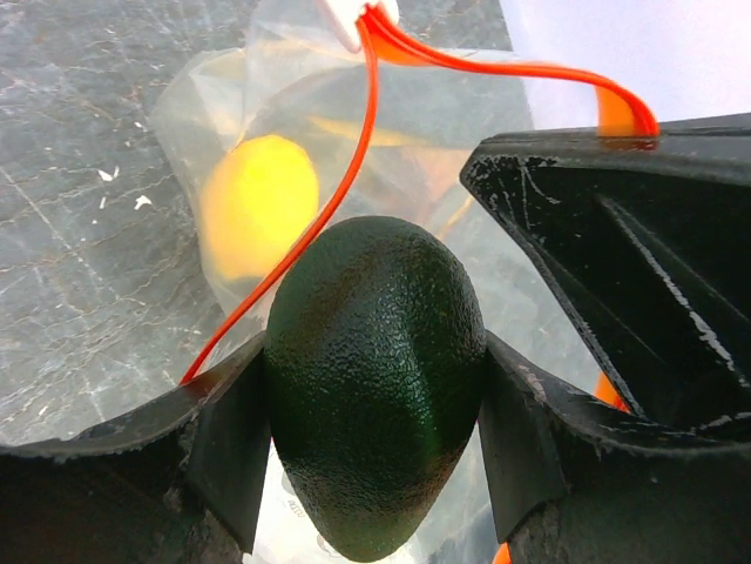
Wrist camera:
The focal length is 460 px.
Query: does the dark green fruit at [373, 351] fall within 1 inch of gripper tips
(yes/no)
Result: no
